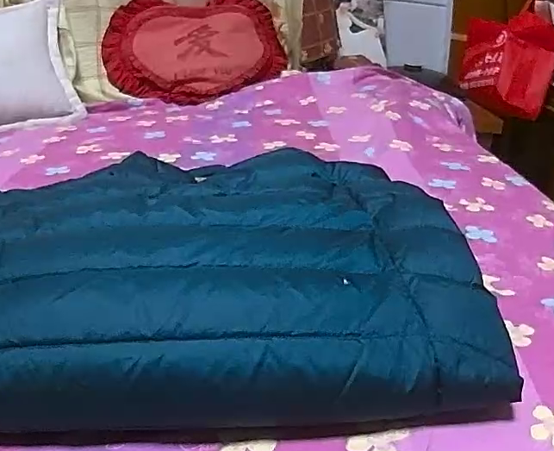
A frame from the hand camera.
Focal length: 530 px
### How far away from the viewer does pixel (307, 188) sit?
Approximately 46.4 cm

### How far away from the viewer does pixel (212, 65) sit?
Approximately 126.9 cm

### How far away from the viewer does pixel (339, 389) sit?
Approximately 29.4 cm

### How far away from the viewer does pixel (201, 403) sit?
Approximately 28.6 cm

### How far away from the viewer does pixel (141, 385) sit?
Approximately 28.0 cm

### How far away from the viewer does pixel (491, 183) sit?
Approximately 73.9 cm

